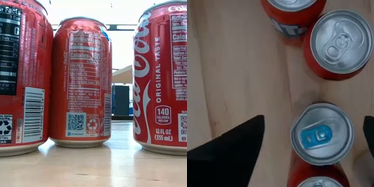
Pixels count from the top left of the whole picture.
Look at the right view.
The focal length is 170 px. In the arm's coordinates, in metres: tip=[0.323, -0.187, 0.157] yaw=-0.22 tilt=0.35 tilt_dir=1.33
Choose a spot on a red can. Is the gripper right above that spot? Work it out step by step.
Red can: at (341, 42)
Going straight down, the gripper lands at: (312, 118)
Error right in the image ≈ 0.025 m
Error up in the image ≈ 0.064 m
Image right, in the arm's axes = (cos(yaw), sin(yaw)) = (cos(-0.22), sin(-0.22)) = (0.976, -0.218)
Image up, in the arm's axes = (-sin(yaw), cos(yaw)) = (0.218, 0.976)
Move = error right × image right + error up × image up = 0.025 × (0.976, -0.218) + 0.064 × (0.218, 0.976) = (0.038, 0.057) m
Goal = tip + move = (0.323, -0.187) + (0.038, 0.057) = (0.361, -0.130) m
Distance to move = √(0.038² + 0.057²) = 0.069 m
Lined up (within 0.02 m)? 0.069 ≥ 0.02, so no
